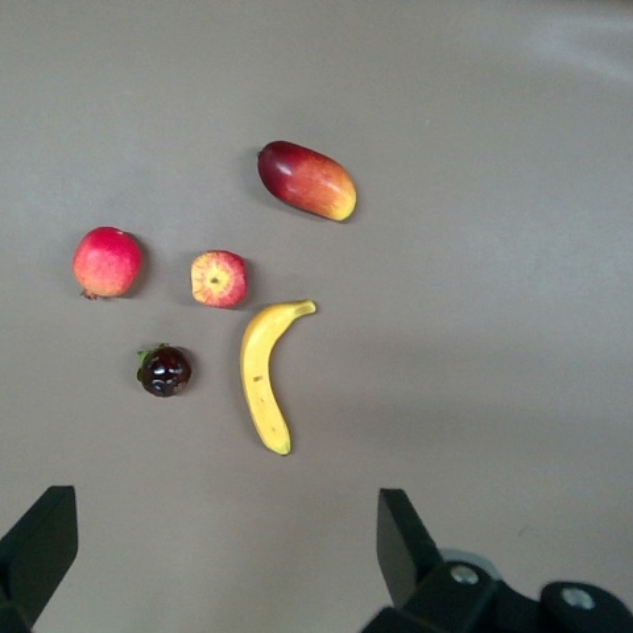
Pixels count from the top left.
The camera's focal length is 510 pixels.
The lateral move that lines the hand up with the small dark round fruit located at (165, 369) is ten centimetres left.
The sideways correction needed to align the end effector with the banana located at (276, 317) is three centimetres right.
